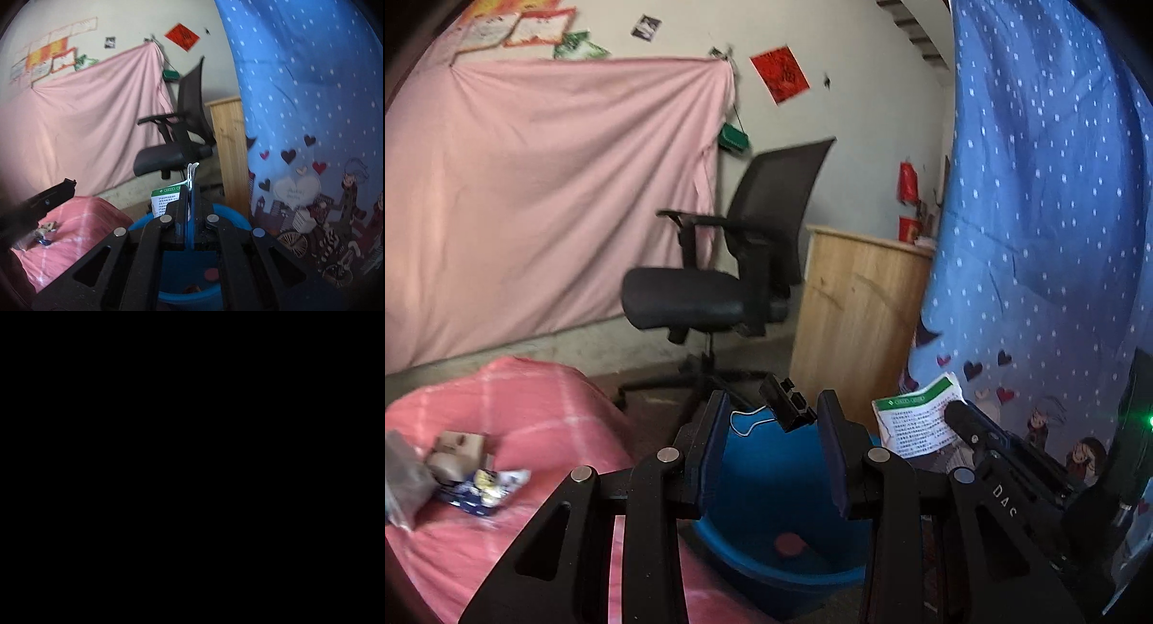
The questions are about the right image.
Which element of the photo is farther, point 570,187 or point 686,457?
point 570,187

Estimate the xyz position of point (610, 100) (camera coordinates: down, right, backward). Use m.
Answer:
(-0.856, -0.609, -0.754)

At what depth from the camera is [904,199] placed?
2.330 meters

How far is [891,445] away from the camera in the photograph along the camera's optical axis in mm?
173

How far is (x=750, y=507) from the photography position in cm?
41.1

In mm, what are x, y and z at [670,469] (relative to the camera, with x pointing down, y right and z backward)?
(40, -28, -71)

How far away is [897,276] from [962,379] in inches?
12.54

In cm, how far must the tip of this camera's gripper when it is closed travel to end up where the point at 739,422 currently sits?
26.3

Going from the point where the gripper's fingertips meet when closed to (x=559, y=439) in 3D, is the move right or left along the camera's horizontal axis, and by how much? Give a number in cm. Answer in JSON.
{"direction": "left", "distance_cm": 19.9}

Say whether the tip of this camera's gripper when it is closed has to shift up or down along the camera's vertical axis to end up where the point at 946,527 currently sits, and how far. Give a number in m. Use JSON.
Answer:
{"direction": "down", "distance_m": 0.018}

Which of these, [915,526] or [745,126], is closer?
[915,526]

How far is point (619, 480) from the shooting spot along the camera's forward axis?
0.069 m

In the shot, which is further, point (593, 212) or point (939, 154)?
point (939, 154)

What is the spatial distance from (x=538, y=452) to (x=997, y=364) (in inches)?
20.90

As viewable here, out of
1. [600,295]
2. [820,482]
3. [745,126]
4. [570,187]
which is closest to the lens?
[820,482]

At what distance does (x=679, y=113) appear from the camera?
0.944 m

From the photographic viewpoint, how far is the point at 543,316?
2.884 ft

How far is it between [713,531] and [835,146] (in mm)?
2027

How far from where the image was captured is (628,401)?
1043 mm

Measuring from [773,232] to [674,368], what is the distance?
3.139 ft

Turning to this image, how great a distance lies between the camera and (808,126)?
1.449 meters

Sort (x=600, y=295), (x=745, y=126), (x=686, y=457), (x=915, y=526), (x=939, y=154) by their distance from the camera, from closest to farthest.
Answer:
(x=915, y=526) → (x=686, y=457) → (x=600, y=295) → (x=745, y=126) → (x=939, y=154)

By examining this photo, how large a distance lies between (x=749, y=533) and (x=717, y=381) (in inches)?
22.79

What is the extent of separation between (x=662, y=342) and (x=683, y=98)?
112.5 cm

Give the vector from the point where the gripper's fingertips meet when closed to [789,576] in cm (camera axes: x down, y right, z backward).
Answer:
(16.3, 1.6, -3.8)

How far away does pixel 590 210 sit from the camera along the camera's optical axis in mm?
889

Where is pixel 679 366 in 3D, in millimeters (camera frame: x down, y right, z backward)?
(197, -424, -1316)
